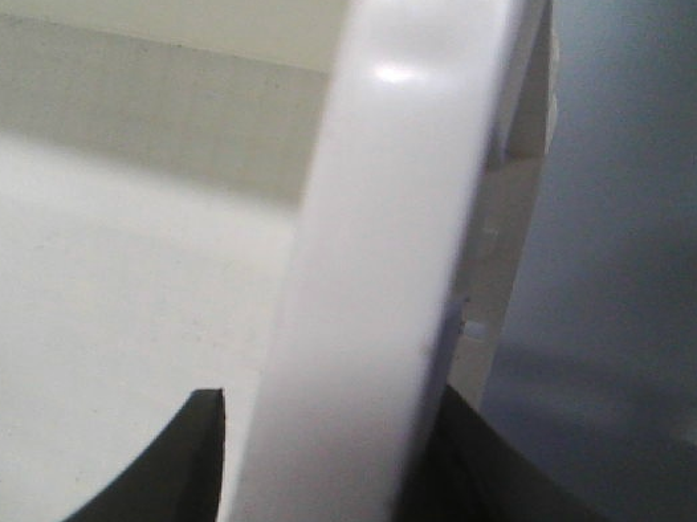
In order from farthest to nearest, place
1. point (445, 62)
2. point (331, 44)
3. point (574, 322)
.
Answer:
point (574, 322), point (331, 44), point (445, 62)

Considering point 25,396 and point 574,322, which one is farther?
point 574,322

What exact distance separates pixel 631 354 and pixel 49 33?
1010mm

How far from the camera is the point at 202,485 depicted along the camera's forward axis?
83mm

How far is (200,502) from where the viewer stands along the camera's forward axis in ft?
0.266

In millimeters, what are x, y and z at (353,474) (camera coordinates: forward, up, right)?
(81, -26, 1)

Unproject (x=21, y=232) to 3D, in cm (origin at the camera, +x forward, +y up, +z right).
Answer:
(32.5, 1.4, -16.4)

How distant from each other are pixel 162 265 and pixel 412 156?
0.245m

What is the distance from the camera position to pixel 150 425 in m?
0.297

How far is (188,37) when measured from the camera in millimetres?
291

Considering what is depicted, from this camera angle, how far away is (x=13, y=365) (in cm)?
32.1

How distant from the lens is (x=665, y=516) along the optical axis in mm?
1051

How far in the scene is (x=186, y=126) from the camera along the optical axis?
302 mm

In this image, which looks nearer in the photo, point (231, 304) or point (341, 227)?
point (341, 227)

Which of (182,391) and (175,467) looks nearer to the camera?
(175,467)

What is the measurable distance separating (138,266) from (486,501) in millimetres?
245

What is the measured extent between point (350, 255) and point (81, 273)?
0.883 feet

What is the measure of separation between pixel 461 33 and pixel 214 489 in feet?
0.203

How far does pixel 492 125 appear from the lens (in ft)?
0.244

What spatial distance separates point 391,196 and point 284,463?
3.5cm

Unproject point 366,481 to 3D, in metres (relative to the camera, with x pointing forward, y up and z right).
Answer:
(0.082, -0.027, 0.002)

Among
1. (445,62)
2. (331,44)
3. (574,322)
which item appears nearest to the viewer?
(445,62)

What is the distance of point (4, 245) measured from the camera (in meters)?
0.328
